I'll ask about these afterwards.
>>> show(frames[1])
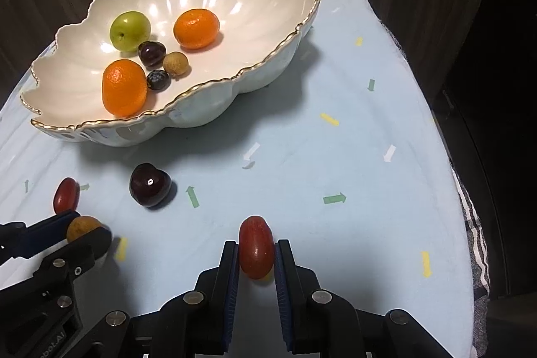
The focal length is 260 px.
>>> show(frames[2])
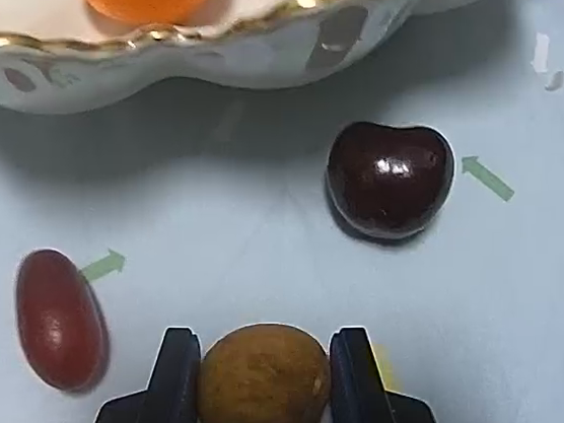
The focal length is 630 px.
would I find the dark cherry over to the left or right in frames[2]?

right

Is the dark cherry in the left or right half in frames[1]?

left

